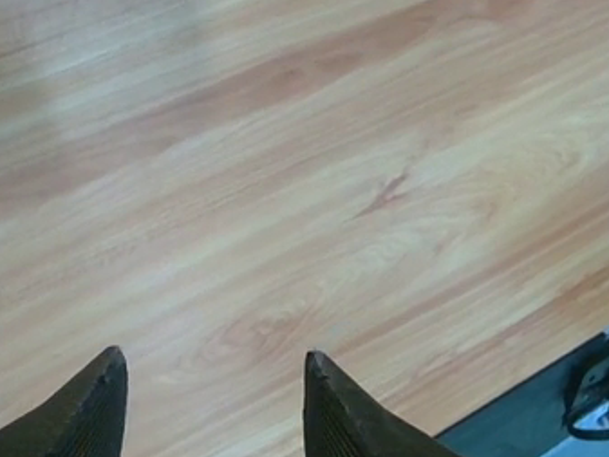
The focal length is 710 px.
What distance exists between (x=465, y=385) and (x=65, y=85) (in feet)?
0.994

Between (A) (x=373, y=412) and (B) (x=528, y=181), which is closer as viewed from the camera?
(A) (x=373, y=412)

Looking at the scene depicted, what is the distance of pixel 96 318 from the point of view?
0.701 feet

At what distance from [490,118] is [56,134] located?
168 mm

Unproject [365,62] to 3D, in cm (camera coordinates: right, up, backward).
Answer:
(1.8, 5.1, -22.3)

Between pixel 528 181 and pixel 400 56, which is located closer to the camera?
pixel 400 56

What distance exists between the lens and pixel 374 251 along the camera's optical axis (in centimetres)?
28.0

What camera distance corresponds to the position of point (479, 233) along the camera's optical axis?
1.042ft

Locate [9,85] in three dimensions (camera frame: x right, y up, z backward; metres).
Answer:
(-0.068, 0.033, -0.159)

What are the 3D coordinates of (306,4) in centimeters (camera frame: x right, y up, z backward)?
(0.0, 6.1, -19.7)

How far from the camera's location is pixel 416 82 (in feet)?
0.791

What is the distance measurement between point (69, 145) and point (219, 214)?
0.189ft

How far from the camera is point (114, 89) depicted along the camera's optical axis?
6.93 inches

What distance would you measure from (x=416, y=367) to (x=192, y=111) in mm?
210

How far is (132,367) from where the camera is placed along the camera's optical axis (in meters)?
0.235

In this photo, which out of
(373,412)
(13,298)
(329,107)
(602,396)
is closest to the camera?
(373,412)

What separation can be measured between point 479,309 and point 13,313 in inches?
9.32

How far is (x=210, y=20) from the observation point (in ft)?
0.598

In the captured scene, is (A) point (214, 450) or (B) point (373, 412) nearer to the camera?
(B) point (373, 412)

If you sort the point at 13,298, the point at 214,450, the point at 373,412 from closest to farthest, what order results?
the point at 373,412 < the point at 13,298 < the point at 214,450

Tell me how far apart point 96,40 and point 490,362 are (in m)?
0.306

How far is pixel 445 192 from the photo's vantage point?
0.286 meters

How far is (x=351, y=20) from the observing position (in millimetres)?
210
